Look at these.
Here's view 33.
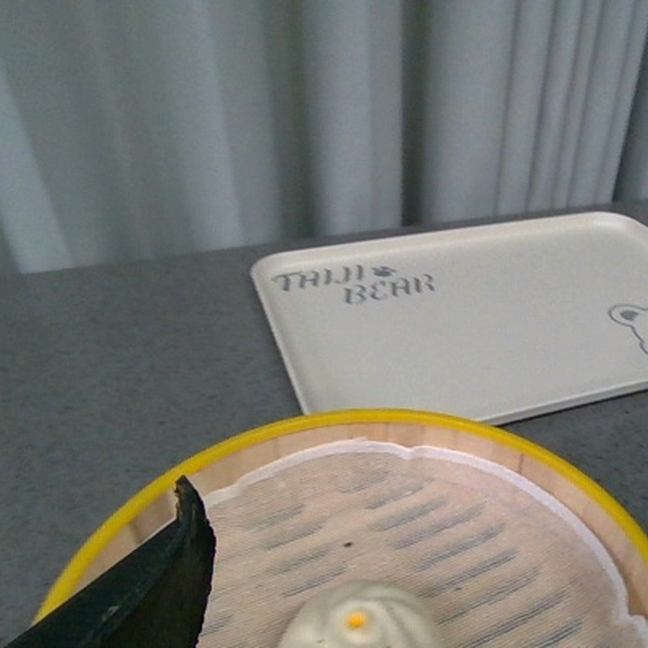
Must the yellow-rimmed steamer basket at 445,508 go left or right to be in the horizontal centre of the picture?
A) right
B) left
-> B)
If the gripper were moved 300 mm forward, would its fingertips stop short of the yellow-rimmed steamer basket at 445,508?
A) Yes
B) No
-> B)
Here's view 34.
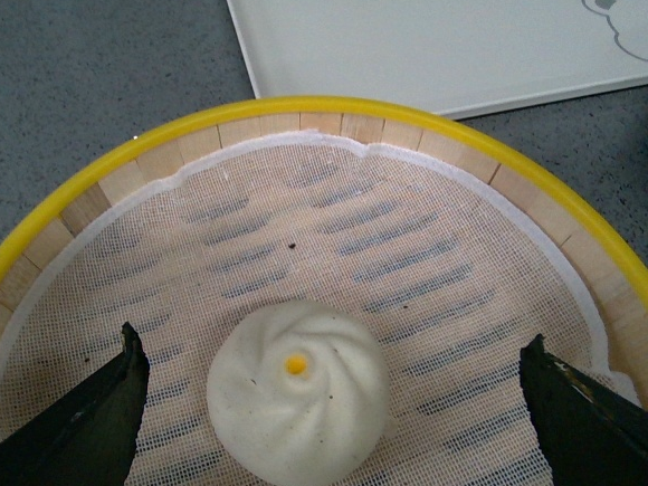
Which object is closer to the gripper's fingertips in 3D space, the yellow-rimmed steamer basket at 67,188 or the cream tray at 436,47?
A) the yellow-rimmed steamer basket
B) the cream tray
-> A)
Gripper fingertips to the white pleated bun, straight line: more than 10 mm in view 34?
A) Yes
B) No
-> A)
